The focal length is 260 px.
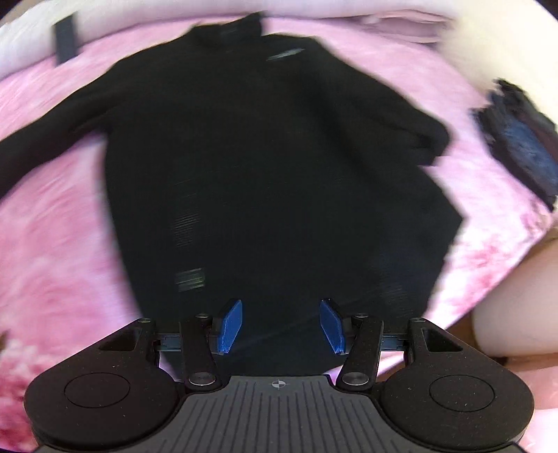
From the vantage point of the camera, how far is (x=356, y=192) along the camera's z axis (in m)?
0.292

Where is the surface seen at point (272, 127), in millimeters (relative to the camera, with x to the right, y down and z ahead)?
(-4, -141, 308)

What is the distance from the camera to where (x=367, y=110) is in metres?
0.352

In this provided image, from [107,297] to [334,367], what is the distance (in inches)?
8.56

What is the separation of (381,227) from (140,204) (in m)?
0.266

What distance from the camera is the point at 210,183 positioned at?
261mm

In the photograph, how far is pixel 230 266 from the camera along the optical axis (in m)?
0.230

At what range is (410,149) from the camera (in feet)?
1.122

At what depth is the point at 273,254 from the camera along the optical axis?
242 mm

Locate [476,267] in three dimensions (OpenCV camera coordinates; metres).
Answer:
(0.294, 0.043, 0.290)

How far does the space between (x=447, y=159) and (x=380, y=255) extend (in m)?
0.296

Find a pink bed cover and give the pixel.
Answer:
[52,244]

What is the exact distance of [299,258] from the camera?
24.6cm

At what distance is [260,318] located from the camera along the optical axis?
0.707ft

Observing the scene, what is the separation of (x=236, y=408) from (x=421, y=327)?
0.069 meters
